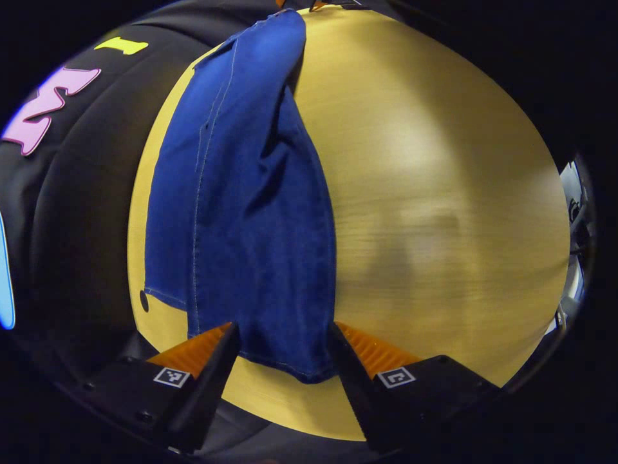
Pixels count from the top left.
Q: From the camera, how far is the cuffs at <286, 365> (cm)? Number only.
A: 14.4
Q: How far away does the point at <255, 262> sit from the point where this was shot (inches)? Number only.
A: 6.6
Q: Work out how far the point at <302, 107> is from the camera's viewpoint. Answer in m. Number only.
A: 0.170
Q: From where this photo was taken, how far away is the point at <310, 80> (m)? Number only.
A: 0.169
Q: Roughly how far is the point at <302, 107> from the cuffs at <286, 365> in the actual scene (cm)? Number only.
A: 27.2
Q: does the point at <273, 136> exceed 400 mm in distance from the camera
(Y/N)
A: N.
